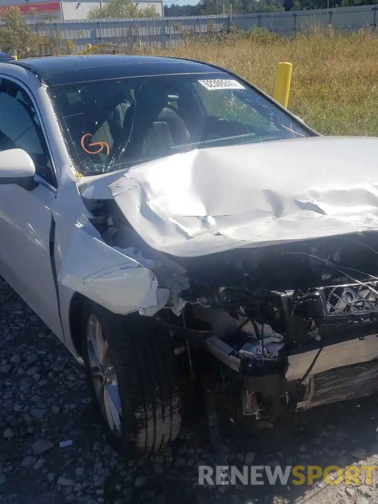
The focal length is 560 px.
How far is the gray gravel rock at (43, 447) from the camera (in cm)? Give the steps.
Edges: (32, 446), (54, 446)
Physical span ≈ 11.4 cm
Span in pixels = 54 - 32 = 22 px
Distance = focal length × physical span / span in pixels = 560 × 11.4 / 22 = 290.2 cm
